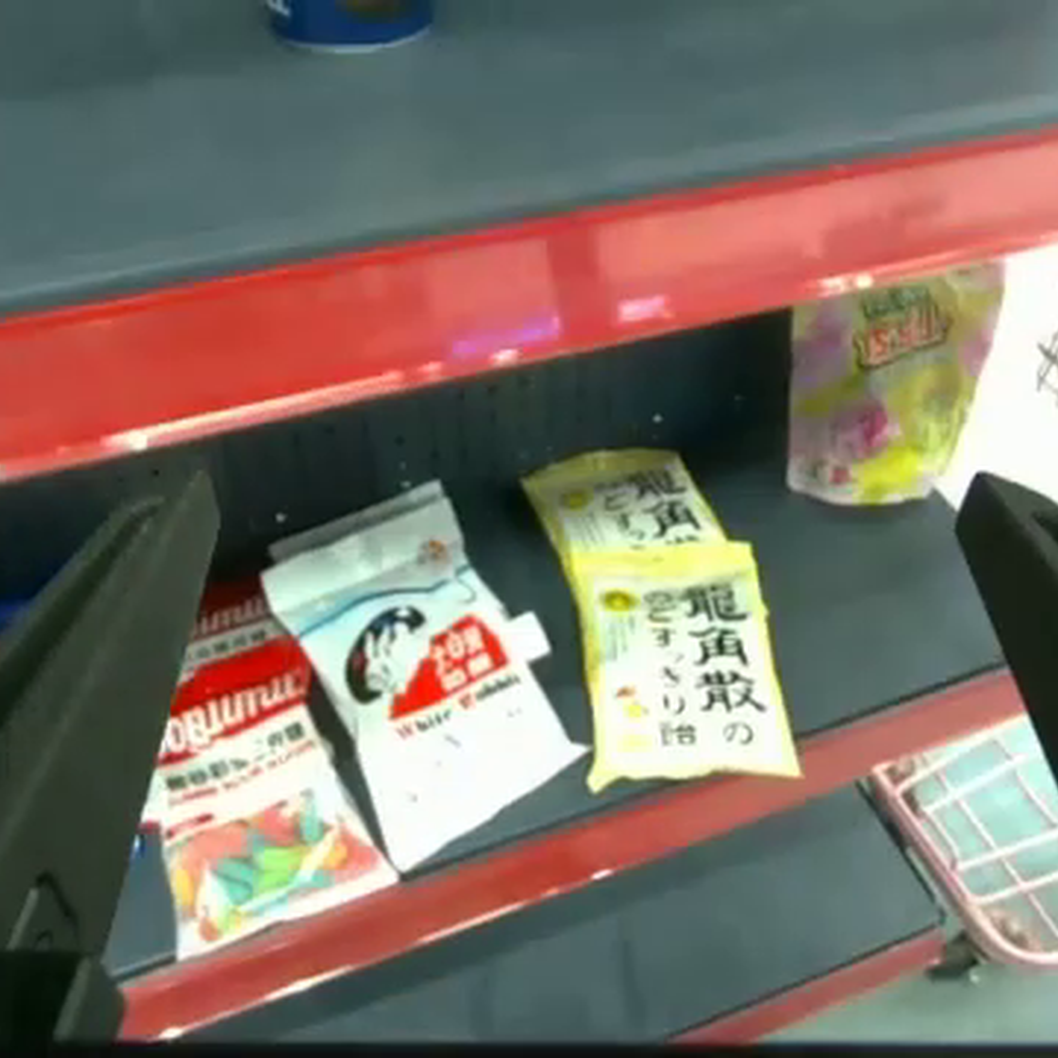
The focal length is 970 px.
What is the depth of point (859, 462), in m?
0.763
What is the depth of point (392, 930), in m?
0.583
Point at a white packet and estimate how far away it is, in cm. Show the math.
Position in the image: (383, 601)
Edges: (342, 540), (492, 813)
Size in the image = √((492 − 342)² + (813 − 540)²) = 311 px
Physical size ≈ 21.2 cm
Distance from the camera = focal length × physical size / size in the image = 970 × 21.2 / 311 = 66.1 cm
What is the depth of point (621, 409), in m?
0.784
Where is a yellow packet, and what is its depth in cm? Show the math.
Position in the image: (677, 636)
Edges: (586, 670), (771, 657)
Size in the image = √((771 − 586)² + (670 − 657)²) = 185 px
Physical size ≈ 12.6 cm
Distance from the camera = focal length × physical size / size in the image = 970 × 12.6 / 185 = 66.1 cm
